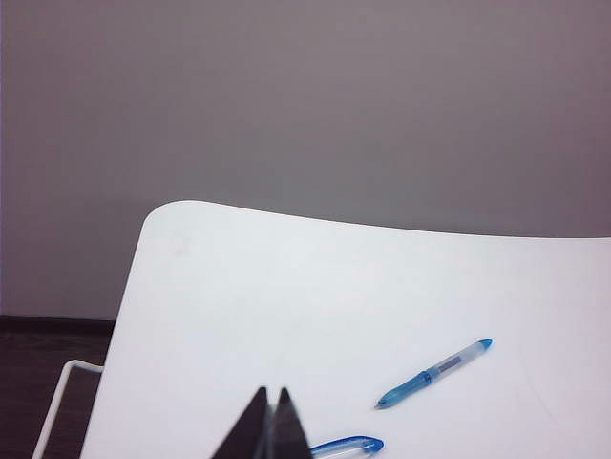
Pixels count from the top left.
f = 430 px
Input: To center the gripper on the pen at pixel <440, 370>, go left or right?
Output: right
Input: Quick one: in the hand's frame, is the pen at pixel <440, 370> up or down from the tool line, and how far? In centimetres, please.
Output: down 18.9 cm
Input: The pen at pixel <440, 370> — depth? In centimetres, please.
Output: 35.0 cm
